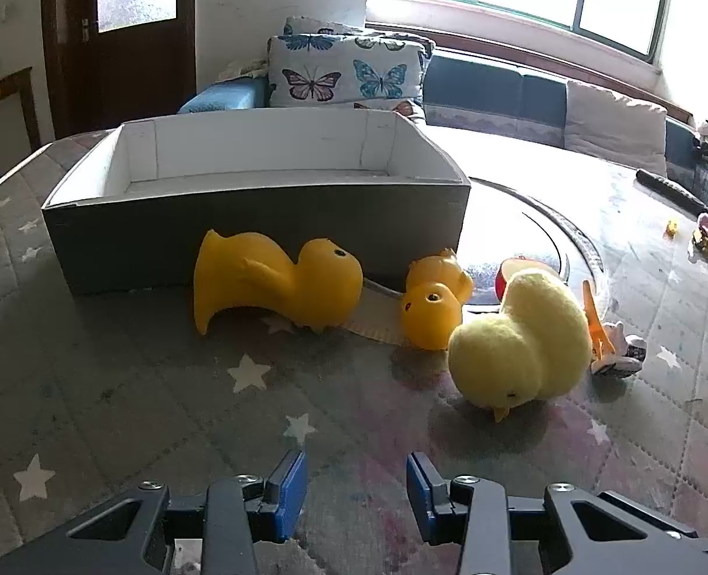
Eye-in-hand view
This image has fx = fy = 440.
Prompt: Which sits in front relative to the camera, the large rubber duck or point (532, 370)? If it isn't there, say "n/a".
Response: point (532, 370)

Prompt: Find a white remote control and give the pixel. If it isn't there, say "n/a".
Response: n/a

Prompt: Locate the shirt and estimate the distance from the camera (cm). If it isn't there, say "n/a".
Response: n/a

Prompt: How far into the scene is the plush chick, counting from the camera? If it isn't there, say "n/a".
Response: around 19.0 cm

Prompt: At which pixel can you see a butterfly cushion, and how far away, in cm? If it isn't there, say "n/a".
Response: (343, 75), 154.3 cm

